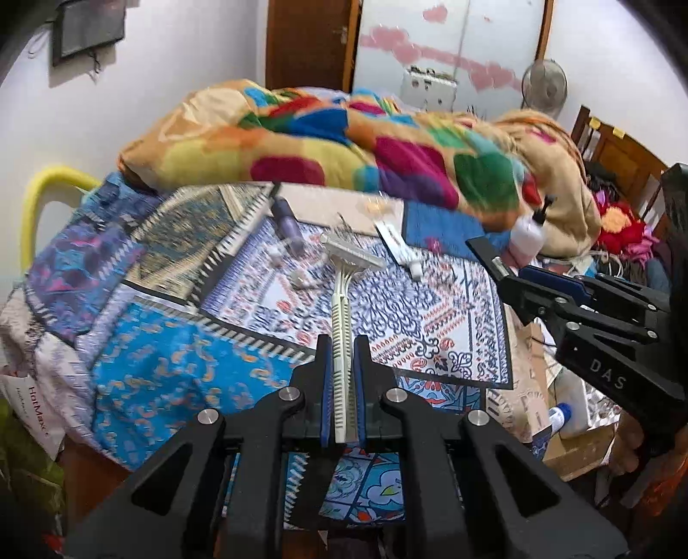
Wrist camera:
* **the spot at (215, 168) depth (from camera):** 42.5 centimeters
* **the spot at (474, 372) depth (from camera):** 22.1 centimeters
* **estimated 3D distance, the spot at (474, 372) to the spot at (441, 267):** 13.7 centimeters
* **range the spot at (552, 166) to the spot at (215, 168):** 74.5 centimeters
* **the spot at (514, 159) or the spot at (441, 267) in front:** the spot at (441, 267)
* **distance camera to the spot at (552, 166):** 44.6 centimeters
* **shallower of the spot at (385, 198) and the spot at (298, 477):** the spot at (298, 477)
